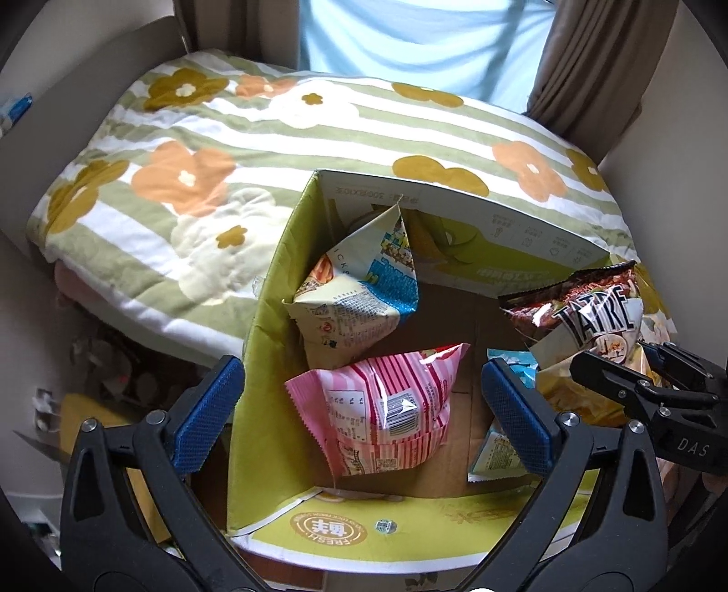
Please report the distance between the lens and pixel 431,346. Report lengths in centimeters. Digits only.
28.3
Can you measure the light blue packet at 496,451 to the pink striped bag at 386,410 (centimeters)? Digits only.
16.1
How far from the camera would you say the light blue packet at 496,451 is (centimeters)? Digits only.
22.4
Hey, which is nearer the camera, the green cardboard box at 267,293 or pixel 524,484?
green cardboard box at 267,293
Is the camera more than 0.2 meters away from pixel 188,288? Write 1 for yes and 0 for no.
1
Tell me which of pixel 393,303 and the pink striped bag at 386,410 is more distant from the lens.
pixel 393,303
